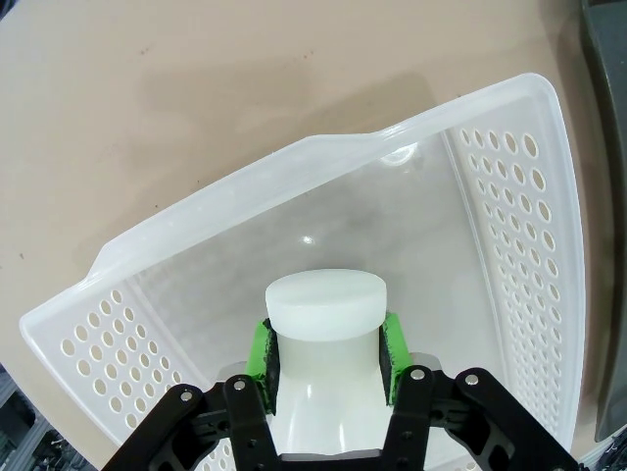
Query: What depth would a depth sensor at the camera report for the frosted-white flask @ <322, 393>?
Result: 13.5 centimeters
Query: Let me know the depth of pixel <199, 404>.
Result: 9.7 centimeters
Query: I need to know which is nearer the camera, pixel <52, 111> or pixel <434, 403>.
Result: pixel <434, 403>
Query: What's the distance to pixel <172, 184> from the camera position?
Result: 16.0 centimeters
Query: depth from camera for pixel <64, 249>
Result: 17.3 centimeters
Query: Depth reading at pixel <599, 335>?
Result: 20.5 centimeters
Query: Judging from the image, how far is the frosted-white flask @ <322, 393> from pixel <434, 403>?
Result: 5.3 centimeters
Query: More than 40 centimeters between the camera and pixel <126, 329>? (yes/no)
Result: no
